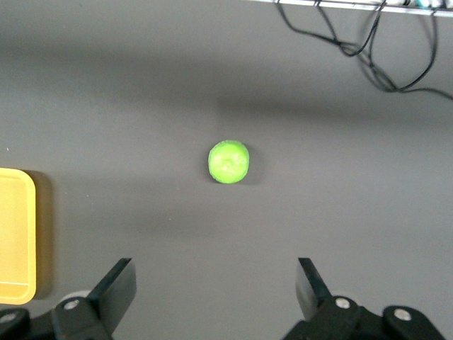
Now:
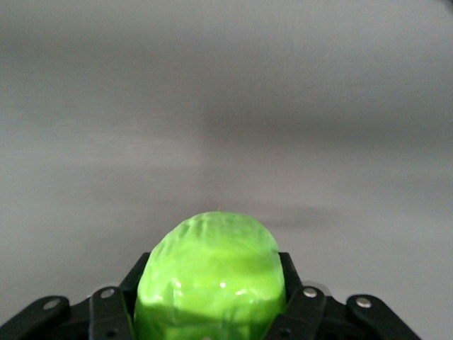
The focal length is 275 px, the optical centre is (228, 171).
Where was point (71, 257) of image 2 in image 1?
[142, 172]
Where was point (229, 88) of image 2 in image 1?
[229, 86]
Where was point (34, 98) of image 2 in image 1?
[127, 87]
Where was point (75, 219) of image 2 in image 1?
[146, 152]
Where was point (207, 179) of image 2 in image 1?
[216, 132]
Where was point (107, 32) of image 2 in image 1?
[168, 55]
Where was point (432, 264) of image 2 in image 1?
[328, 179]
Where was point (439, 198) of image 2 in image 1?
[332, 146]
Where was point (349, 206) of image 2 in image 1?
[287, 148]
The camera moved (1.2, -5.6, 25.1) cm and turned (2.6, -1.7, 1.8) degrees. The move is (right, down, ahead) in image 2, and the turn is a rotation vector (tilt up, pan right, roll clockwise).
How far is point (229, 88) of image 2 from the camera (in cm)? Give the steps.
Same point in image 1: (229, 86)
Lens distortion: small
Without the rotation = (229, 86) rotated by (-2.6, 1.7, -1.8) degrees = (235, 99)
Disparity in y = 99 - 88 = 11 px
Pixels from centre = 99 - 171 = -72 px
Depth = (focal length * move down - pixels from centre * move ahead) / disparity = (275 * (-5.6) - (-72) * 25.1) / 11 = (-1540 - (-1807.2)) / 11 = 267.2 / 11 = 24.3 cm
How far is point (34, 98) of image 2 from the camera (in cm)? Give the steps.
Same point in image 1: (127, 87)
Lens distortion: small
Without the rotation = (127, 87) rotated by (-2.6, 1.7, -1.8) degrees = (135, 104)
Disparity in x = 135 - 34 = 101 px
Pixels from centre = 135 - 228 = -93 px
Depth = (focal length * move right - pixels from centre * move ahead) / disparity = (275 * 1.2 - (-93) * 25.1) / 101 = (330 - (-2334.3)) / 101 = 2664.3 / 101 = 26.4 cm
